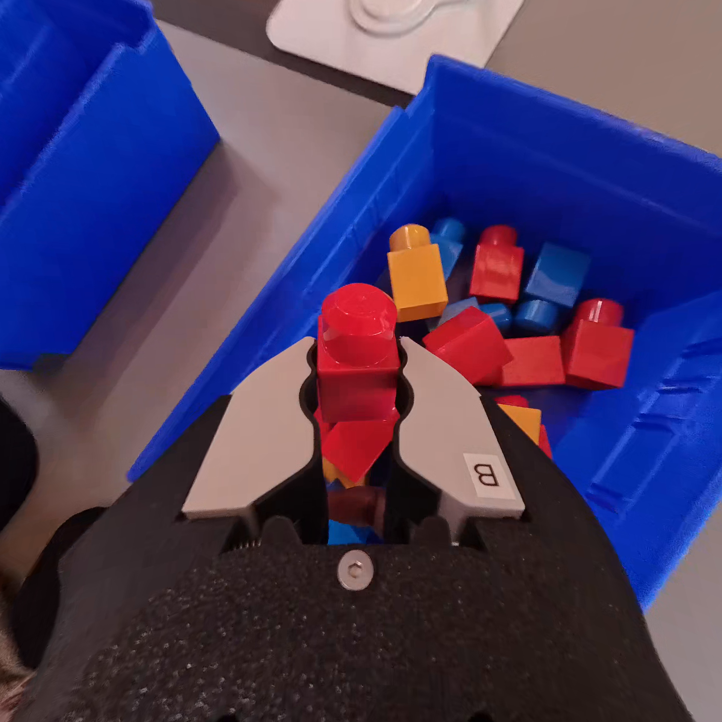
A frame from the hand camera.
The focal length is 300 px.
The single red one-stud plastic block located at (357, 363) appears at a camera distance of 0.11 metres.
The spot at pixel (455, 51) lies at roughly 0.27 metres from the camera.
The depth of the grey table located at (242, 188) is 0.29 metres.
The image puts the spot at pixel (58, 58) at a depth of 0.31 metres.
